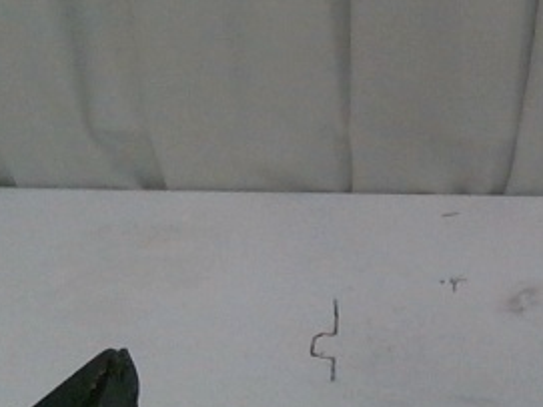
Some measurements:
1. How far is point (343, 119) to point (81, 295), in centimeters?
They're about 21.4 cm apart.
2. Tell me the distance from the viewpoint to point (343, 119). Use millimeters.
The depth is 572 mm.
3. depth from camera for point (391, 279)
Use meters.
Depth: 0.529 m.
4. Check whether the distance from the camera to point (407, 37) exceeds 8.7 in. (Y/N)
Y
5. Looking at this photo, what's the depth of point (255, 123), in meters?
It's about 0.580 m away.
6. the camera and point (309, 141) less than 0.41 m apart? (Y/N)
N
